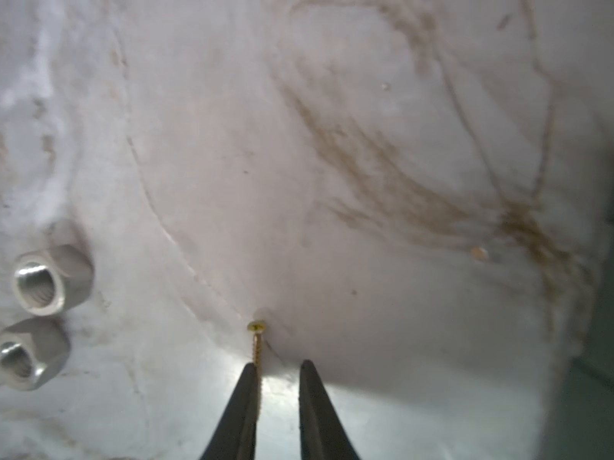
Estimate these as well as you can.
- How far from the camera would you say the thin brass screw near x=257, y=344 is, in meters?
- Its depth is about 0.098 meters.
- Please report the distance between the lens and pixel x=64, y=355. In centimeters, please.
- That's 10.3 centimeters.
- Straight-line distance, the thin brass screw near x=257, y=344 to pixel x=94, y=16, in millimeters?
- My estimate is 129 millimeters.
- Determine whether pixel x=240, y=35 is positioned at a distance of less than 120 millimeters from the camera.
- Yes
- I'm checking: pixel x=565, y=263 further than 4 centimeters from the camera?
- Yes
